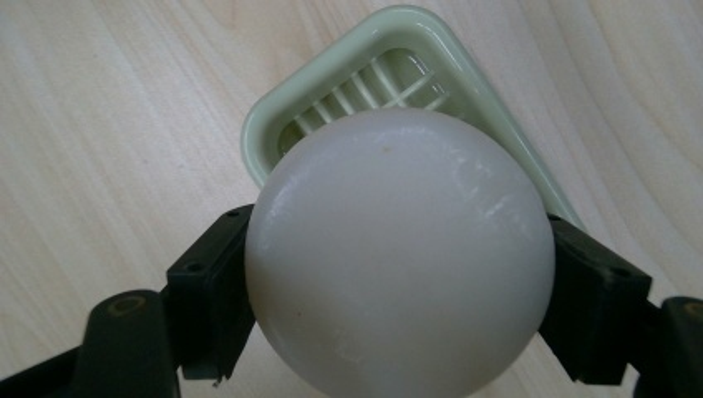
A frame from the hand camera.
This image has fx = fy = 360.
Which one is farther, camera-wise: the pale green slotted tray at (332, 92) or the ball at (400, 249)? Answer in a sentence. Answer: The pale green slotted tray is the more distant one.
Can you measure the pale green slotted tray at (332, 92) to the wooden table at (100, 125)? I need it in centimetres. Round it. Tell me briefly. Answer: Estimated: 11 cm.
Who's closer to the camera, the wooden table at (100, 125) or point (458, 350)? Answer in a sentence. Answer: Point (458, 350) sits closer.
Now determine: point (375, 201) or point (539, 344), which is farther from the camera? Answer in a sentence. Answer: Point (539, 344) is further away.
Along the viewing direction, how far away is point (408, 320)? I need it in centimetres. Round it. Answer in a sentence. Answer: It's 7 cm away.
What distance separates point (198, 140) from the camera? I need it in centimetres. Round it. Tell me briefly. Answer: 16 cm or so.
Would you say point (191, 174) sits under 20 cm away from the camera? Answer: yes
